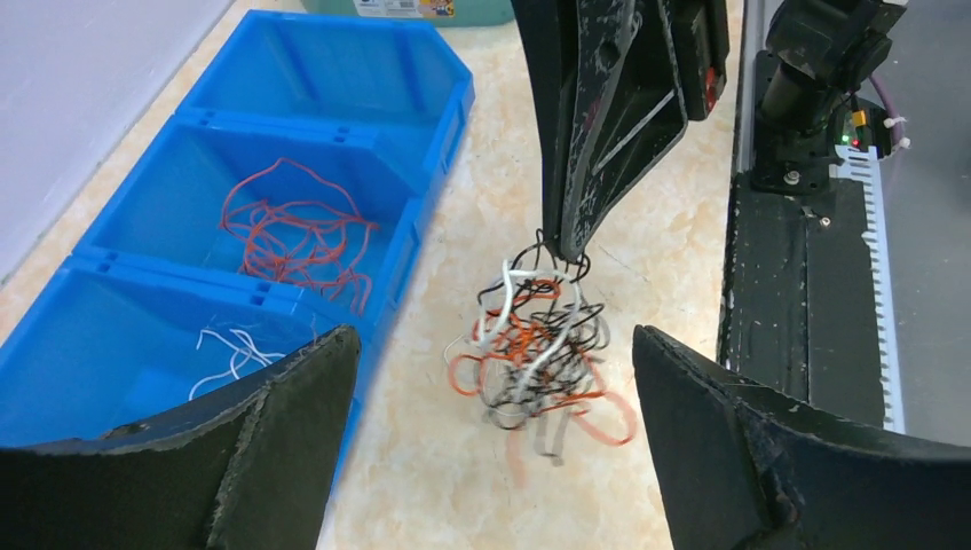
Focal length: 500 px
How far apart are the jaw tips and the blue bin located at x=102, y=361, in centimeters? A rough figure will do.
42
